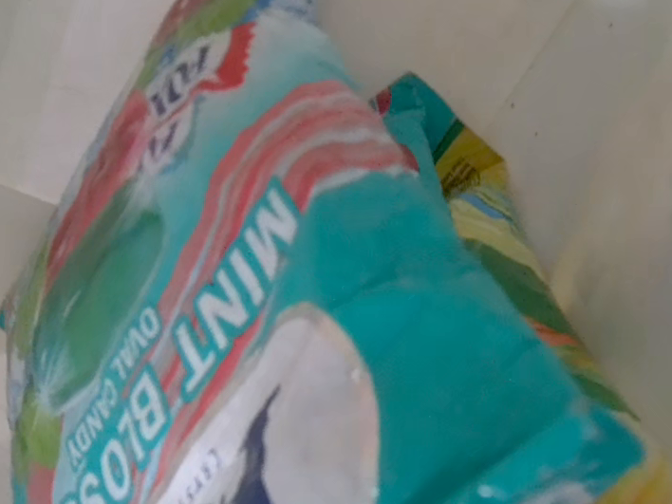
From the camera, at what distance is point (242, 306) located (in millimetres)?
98

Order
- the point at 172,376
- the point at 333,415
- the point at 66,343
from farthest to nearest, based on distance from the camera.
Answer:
the point at 66,343 → the point at 172,376 → the point at 333,415

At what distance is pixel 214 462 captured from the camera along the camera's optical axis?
0.303 ft

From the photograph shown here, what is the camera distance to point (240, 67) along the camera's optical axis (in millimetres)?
121

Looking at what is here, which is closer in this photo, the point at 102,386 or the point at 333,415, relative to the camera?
the point at 333,415

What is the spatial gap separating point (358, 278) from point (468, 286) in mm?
15

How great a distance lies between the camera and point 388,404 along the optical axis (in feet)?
0.25

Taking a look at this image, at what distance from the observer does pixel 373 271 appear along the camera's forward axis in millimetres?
86

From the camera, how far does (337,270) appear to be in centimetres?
8.8

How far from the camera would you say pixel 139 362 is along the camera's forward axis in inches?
4.51

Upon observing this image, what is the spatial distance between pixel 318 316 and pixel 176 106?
0.06 metres

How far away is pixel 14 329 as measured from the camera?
0.536ft

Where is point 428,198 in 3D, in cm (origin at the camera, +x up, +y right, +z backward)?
(0.6, 1.4, -9.5)

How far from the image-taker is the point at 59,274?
0.15 meters

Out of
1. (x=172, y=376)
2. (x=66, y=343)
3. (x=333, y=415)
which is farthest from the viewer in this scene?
(x=66, y=343)

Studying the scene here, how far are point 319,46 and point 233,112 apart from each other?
0.76 inches

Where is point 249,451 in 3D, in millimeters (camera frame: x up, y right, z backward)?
(-27, -12, -88)

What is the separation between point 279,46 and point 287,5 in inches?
0.64

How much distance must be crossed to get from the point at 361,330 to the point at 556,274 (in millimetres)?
83

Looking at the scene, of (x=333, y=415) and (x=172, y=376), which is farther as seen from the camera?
(x=172, y=376)

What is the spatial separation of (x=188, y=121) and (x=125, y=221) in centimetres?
2.2

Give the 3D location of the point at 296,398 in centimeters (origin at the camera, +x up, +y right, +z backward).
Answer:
(-1.9, -0.5, -8.4)
